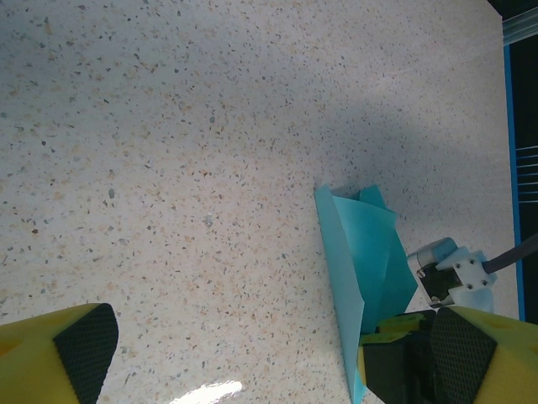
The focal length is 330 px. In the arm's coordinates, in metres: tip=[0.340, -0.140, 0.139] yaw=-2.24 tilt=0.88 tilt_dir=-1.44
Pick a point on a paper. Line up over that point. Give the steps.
Paper: at (372, 282)
Going straight down, the gripper lands at: (134, 278)
Offset right in the picture ≈ 0.219 m
Offset up in the picture ≈ -0.016 m
Picture right, in the arm's axes = (cos(yaw), sin(yaw)) = (cos(-2.24), sin(-2.24)) = (-0.620, -0.784)
Picture up, in the arm's axes = (-sin(yaw), cos(yaw)) = (0.784, -0.620)
Move = offset right · picture right + offset up · picture up = 0.219 · (-0.620, -0.784) + (-0.016) · (0.784, -0.620) = (-0.148, -0.162) m
New position = tip + move = (0.340, -0.140) + (-0.148, -0.162) = (0.192, -0.302) m
Distance to move = √((-0.148)² + (-0.162)²) = 0.219 m
Lined up to begin with (within 0.02 m)? 0.219 ≥ 0.02, so no
